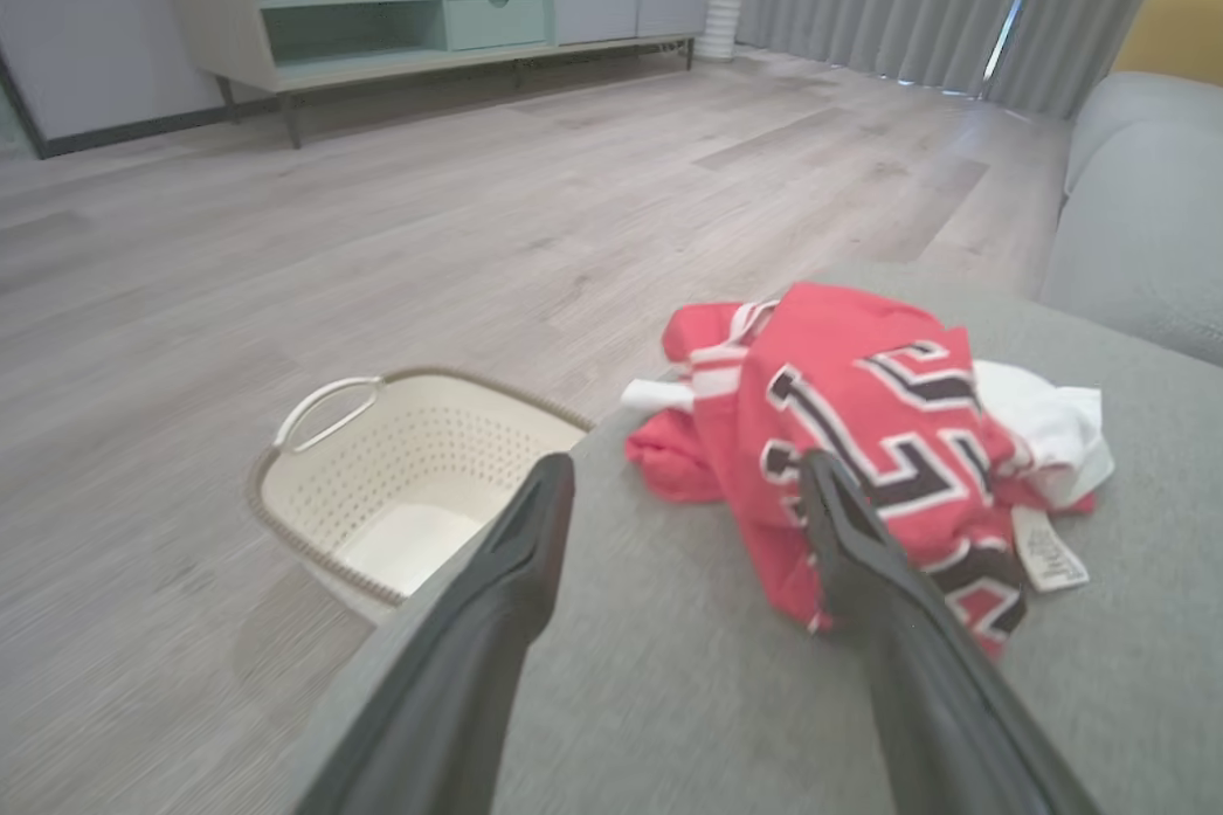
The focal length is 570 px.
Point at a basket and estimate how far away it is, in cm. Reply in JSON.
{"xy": [373, 495], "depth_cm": 62.3}
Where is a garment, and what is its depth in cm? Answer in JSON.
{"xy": [836, 372], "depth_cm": 16.9}
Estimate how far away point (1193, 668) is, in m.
0.179
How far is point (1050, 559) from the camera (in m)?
0.205
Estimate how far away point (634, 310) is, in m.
1.033
